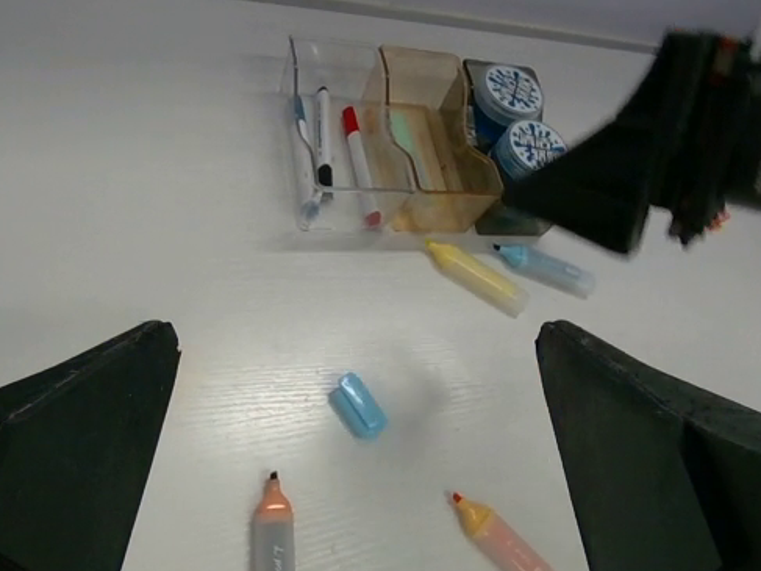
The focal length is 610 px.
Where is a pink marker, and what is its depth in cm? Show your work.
Location: (513, 551)
Edges: (493, 563), (519, 537)
Span in the image = sqrt((519 - 493)^2 + (563 - 537)^2) = 37 px
Actual span ≈ 2.5 cm
Depth = focal length * actual span / span in the image = 610 * 2.5 / 37 = 41.2 cm
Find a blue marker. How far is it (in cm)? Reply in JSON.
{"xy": [546, 266], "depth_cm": 55.1}
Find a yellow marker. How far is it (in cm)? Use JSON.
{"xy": [475, 276], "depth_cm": 51.7}
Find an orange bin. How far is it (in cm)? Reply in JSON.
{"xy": [446, 202], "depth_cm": 49.2}
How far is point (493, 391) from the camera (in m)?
0.479
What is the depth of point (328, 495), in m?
0.399
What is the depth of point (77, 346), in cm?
39.1
